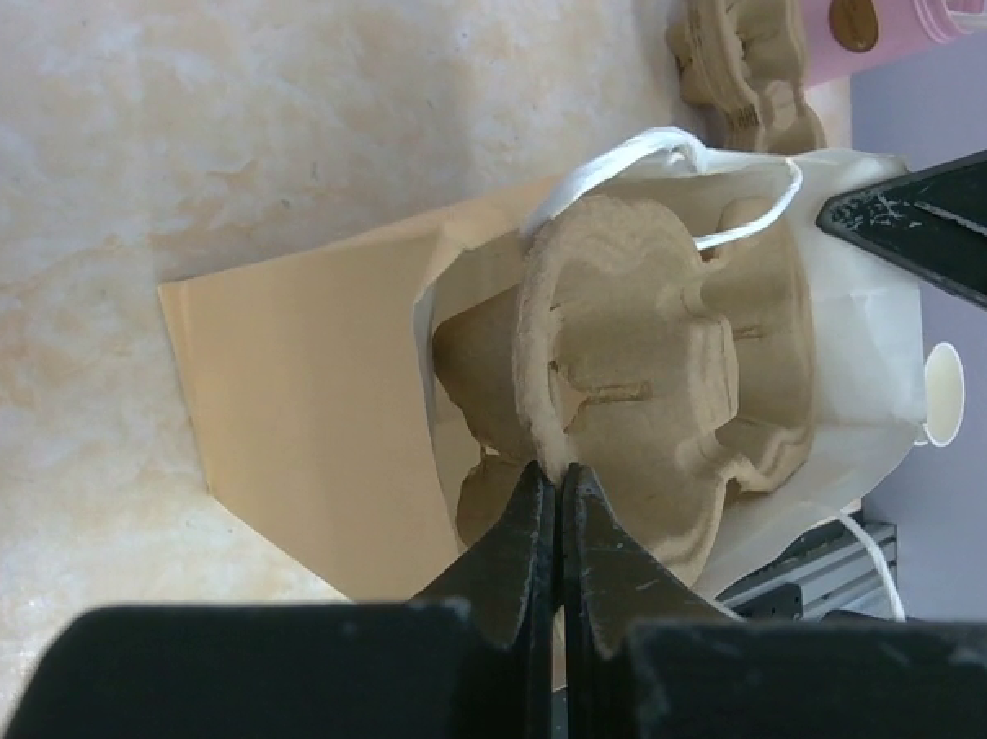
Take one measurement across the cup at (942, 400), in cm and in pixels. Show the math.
True size ~ 8.6 cm
Opposite edges: (937, 445), (950, 345)
Apparent size = sqrt((950 - 937)**2 + (445 - 345)**2) = 101 px
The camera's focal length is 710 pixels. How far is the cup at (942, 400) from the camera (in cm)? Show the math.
Depth = focal length * true size / apparent size = 710 * 8.6 / 101 = 60.5 cm
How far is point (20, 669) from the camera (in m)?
0.315
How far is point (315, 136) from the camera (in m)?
0.394
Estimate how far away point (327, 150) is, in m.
0.399
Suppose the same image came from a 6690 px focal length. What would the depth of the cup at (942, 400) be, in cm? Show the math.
Depth = focal length * true size / apparent size = 6690 * 8.6 / 101 = 569.6 cm
